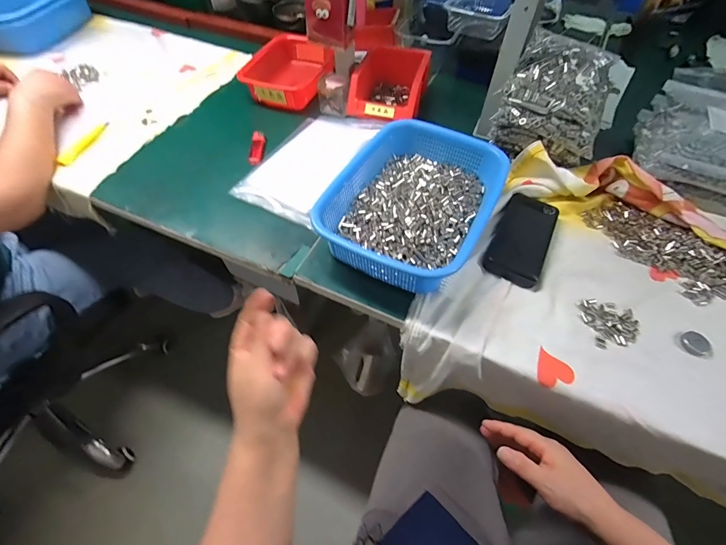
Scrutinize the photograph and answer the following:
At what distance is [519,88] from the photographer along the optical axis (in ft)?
1.77

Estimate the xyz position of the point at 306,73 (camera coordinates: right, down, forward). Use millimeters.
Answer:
(-132, -470, 824)

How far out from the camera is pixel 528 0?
19.14 inches

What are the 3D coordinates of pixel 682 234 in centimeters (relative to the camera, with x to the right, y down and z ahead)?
(47.3, -5.6, 51.0)

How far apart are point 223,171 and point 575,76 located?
0.59 metres

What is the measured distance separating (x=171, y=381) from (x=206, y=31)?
1.04 m

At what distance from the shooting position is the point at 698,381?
409 mm

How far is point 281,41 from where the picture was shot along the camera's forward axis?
762 millimetres

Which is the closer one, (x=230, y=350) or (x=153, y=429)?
(x=230, y=350)

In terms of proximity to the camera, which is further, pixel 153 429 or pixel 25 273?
pixel 153 429

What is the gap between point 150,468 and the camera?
3.481ft

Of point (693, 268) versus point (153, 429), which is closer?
point (693, 268)

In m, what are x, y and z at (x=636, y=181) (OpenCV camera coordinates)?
(0.422, -0.141, 0.533)

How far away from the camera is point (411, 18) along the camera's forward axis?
2.823 feet

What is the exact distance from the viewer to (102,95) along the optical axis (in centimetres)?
74.3

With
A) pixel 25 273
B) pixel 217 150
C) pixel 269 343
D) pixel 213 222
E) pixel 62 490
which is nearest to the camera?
pixel 269 343

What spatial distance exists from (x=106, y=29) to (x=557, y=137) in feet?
3.63

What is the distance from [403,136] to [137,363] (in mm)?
1082

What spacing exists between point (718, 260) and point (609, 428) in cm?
30.4

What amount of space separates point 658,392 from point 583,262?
0.18 m

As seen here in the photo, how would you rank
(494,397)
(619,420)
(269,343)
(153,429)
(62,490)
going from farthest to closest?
1. (153,429)
2. (62,490)
3. (494,397)
4. (619,420)
5. (269,343)

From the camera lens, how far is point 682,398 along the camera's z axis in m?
0.40

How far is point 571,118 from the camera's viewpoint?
517mm
